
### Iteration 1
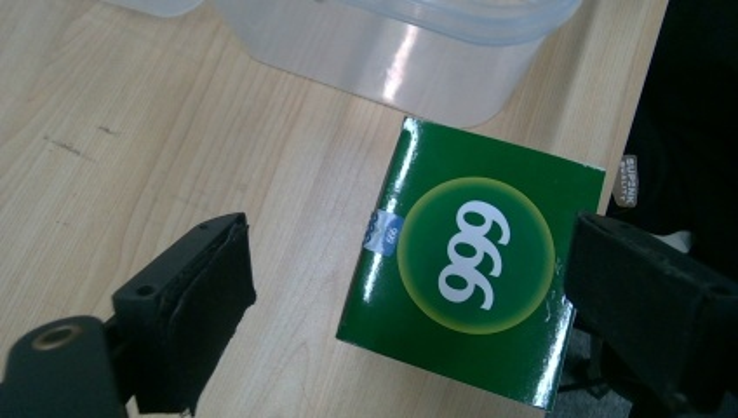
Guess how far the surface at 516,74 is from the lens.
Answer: The camera is 7.0 inches from the surface at 516,74.
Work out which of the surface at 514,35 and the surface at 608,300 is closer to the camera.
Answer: The surface at 608,300 is nearer.
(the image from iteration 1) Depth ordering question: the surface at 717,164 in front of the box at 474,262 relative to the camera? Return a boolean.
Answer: false
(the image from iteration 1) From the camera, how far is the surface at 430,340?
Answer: It's about 5.1 inches away.

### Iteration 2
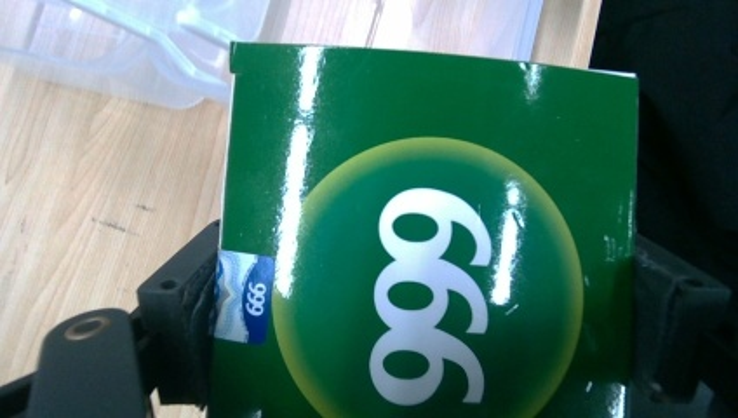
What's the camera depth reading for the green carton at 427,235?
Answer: About 2.8 inches.
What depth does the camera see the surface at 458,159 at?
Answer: I'd say 2.8 inches.
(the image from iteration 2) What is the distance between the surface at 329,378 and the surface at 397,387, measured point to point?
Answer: Just about 0.5 inches.
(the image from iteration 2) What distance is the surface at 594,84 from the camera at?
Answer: 2.8 inches, roughly.
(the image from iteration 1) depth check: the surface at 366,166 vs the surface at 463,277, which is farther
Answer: The surface at 366,166 is deeper.
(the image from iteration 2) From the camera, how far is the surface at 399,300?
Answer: I'd estimate 2.8 inches.
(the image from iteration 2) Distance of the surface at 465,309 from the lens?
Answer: 2.8 inches or so.
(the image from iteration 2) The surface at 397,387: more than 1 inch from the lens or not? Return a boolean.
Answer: true
